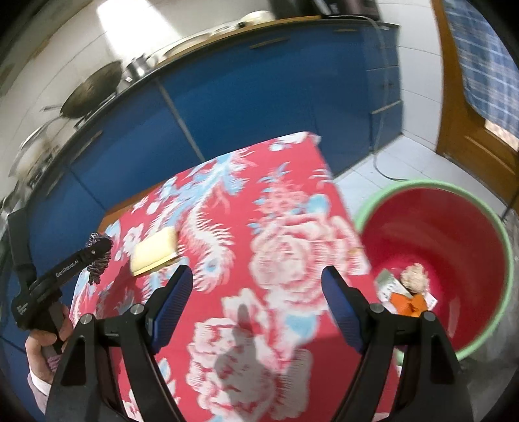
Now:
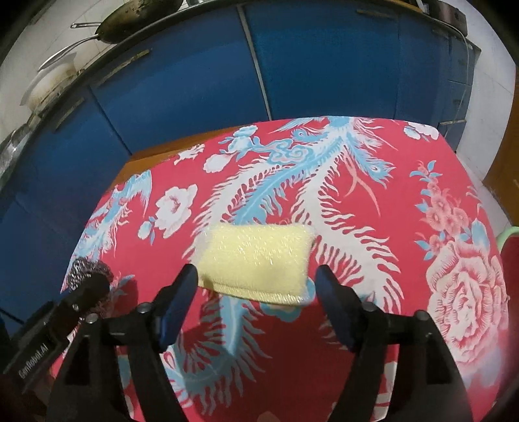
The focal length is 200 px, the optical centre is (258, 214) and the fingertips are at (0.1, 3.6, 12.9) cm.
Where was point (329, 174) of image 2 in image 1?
[205, 199]
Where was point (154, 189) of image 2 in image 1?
[122, 231]
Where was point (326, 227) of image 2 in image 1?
[197, 230]
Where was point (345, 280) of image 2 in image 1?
[202, 254]
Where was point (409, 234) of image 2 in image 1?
[244, 221]
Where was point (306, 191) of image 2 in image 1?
[191, 213]
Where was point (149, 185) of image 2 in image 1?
[119, 229]
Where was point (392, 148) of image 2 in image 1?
[253, 166]
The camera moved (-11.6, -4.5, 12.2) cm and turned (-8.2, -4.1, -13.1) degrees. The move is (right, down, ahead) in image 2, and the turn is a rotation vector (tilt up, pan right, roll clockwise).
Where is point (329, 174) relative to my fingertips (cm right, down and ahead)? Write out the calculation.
Match in image 1: (205, 199)
Lens distortion: small
With the camera's turn undone = (205, 199) rotated by (8.2, 4.1, 13.1) degrees = (227, 160)
Shift in x = 227 - 329 = -102 px
Pixels from centre = 227 - 258 = -31 px
Depth = (focal length * move right - pixels from centre * move ahead) / shift = (200 * (-11.6) - (-31) * 12.2) / (-102) = (-2320 - (-378.2)) / (-102) = -1941.8 / (-102) = 19.0 cm
Right of the camera ~ 7.2 cm
Down from the camera ~ -4.1 cm
Offset = (right, down, depth) - fingertips = (7.2, -4.1, 19.0) - (0.1, 3.6, 12.9) = (7.1, -7.7, 6.1) cm
Would closing now pinch that exact spot? no
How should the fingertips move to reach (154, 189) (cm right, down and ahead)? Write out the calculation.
Match in image 1: (122, 231)
Lens distortion: too large to triangulate
Estimated depth ~ 24.6 cm
Right of the camera ~ -14.2 cm
Down from the camera ~ -3.5 cm
Offset = (right, down, depth) - fingertips = (-14.2, -3.5, 24.6) - (0.1, 3.6, 12.9) = (-14.3, -7.1, 11.7) cm
Would closing now pinch that exact spot? no
